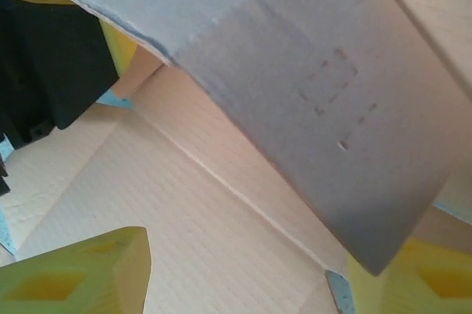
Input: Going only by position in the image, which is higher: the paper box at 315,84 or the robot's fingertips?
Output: In the image, the paper box at 315,84 appears higher than the robot's fingertips.
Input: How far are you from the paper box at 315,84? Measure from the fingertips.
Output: Close to 5.1 centimeters.
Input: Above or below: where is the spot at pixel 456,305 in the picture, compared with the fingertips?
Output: In the picture, the spot at pixel 456,305 is below the fingertips.
